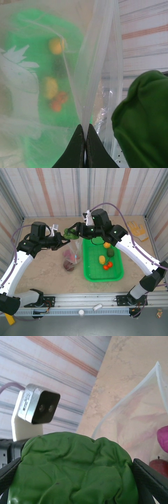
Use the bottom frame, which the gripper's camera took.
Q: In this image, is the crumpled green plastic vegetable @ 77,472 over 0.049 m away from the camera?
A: yes
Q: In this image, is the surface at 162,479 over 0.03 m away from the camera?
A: yes
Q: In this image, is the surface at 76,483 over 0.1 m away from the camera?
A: no
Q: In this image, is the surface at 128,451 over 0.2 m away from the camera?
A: yes
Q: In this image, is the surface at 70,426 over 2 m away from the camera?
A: no
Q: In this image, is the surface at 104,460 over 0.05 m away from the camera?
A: yes
